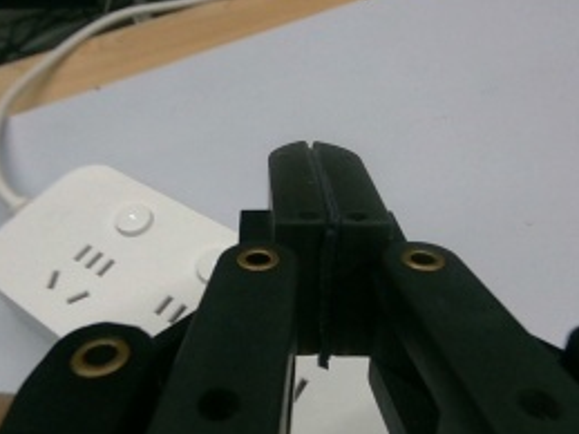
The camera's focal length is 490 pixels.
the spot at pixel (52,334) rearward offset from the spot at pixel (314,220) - 3.3 inches
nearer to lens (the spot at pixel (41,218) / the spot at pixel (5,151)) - the spot at pixel (41,218)
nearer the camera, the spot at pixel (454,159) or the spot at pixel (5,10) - the spot at pixel (454,159)
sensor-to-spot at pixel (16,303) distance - 6.7 inches
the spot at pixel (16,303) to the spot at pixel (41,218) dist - 1.5 inches
